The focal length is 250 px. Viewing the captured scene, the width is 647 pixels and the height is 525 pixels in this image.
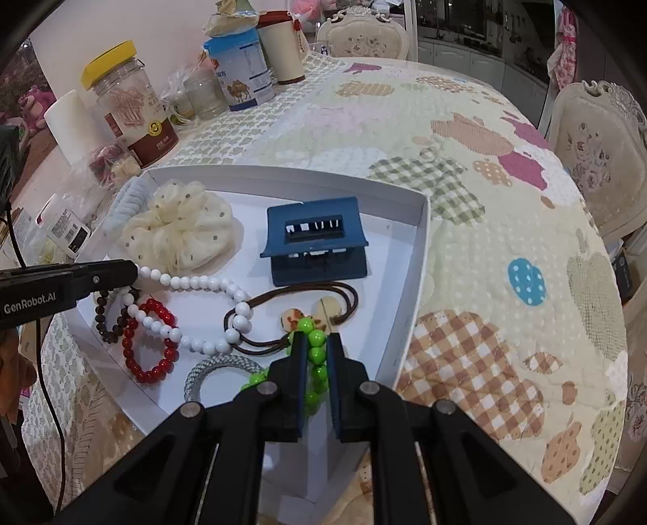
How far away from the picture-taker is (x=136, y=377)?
0.456 feet

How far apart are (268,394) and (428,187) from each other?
8.25 inches

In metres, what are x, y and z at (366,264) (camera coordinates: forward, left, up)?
(0.157, -0.035, 0.008)

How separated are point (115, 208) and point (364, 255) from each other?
0.874 feet

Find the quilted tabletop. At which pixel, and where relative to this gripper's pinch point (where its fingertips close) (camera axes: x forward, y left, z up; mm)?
[506,242], offset (26, -158, 64)

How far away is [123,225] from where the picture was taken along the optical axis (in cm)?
20.3

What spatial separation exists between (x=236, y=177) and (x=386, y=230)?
0.480ft

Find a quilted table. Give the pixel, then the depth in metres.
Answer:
(485,250), 0.156 metres

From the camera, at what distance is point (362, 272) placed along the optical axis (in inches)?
6.21

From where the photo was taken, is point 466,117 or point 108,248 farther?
point 466,117

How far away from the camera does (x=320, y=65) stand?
499mm

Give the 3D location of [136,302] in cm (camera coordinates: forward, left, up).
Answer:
(18.0, 15.7, -2.3)

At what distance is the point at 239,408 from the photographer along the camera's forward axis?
0.218ft

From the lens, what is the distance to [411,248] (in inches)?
6.53

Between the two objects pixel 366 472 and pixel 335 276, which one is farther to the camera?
pixel 335 276

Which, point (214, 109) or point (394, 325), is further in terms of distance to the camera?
point (214, 109)

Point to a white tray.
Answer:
[417,259]

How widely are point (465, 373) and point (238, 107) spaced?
523 millimetres

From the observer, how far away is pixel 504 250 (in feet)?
0.502

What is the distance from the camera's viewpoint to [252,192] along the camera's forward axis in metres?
0.221
